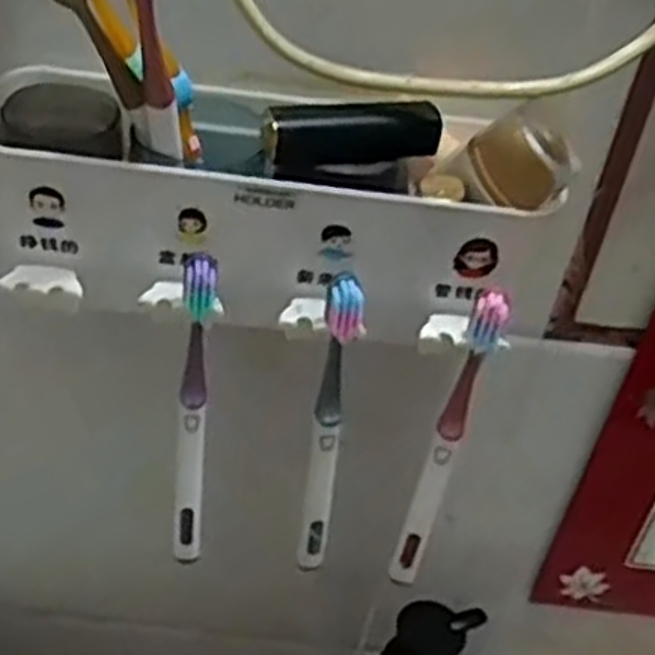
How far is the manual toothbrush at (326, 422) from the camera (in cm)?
46.4
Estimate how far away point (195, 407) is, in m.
0.460
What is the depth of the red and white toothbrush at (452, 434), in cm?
46.4
